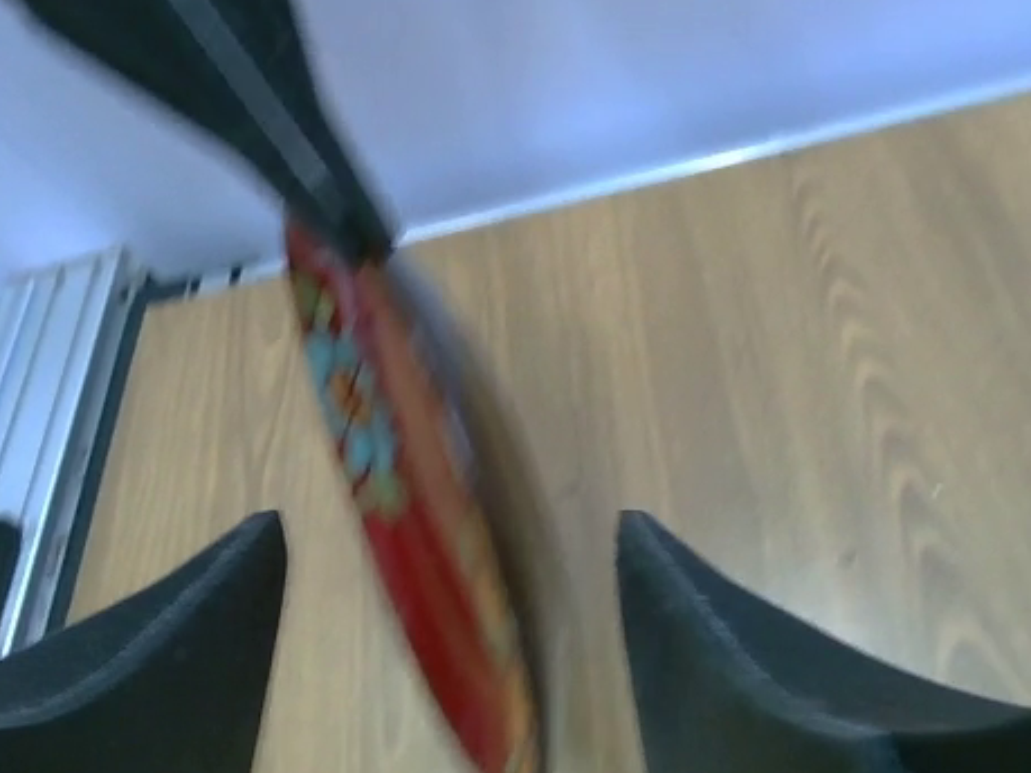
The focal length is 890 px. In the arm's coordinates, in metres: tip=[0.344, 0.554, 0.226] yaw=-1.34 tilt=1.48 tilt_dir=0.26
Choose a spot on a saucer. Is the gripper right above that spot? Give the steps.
Saucer: at (421, 547)
Where the gripper would land: (448, 532)
Gap right in the picture ≈ -0.004 m
Gap up in the picture ≈ -0.003 m
Picture right, in the arm's axes = (cos(yaw), sin(yaw)) = (cos(-1.34), sin(-1.34)) = (0.229, -0.973)
Picture up, in the arm's axes = (-sin(yaw), cos(yaw)) = (0.973, 0.229)
Move = gap right * picture right + gap up * picture up = -0.004 * (0.229, -0.973) + (-0.003) * (0.973, 0.229) = (-0.004, 0.003) m
New position = tip + move = (0.344, 0.554) + (-0.004, 0.003) = (0.340, 0.557) m
Distance to move = sqrt((-0.004)^2 + 0.003^2) = 0.005 m
Lined up (within 0.02 m)? 0.005 < 0.02, so yes
